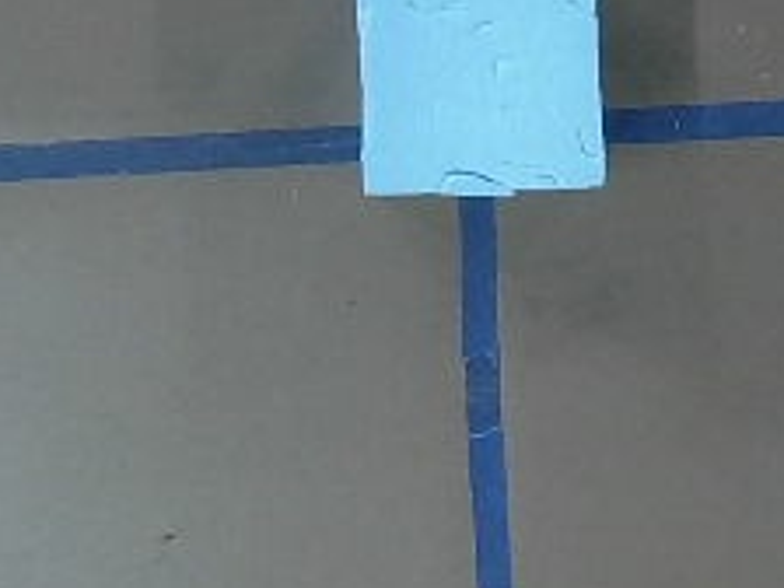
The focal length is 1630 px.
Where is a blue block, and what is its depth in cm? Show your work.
Location: (481, 43)
Endpoints: (361, 70), (595, 62)
Size in the image = sqrt((595 - 361)^2 + (70 - 62)^2) = 234 px
Physical size ≈ 5.6 cm
Distance = focal length * physical size / size in the image = 1630 * 5.6 / 234 = 39.0 cm
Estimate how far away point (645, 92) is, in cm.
45.3
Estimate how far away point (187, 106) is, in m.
0.45
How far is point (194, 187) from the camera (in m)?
0.45
